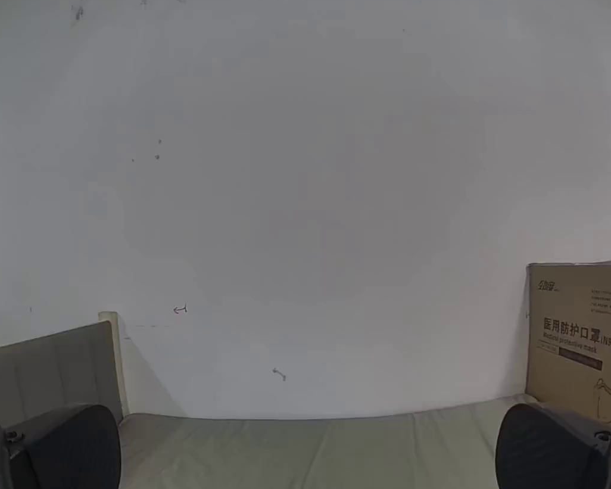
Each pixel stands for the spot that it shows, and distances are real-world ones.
Q: distance between the point at (457,273) and the point at (477,266)? No need to be exact. Reply in plain English.
Estimated: 83 mm.

How far off is the point at (335,127) from the point at (187,335)? No need to be exact. Reply in plain English.
About 879 mm.

Give me the depth of the point at (340,65). No need to be exact. Reply in plain English.
1141 mm.

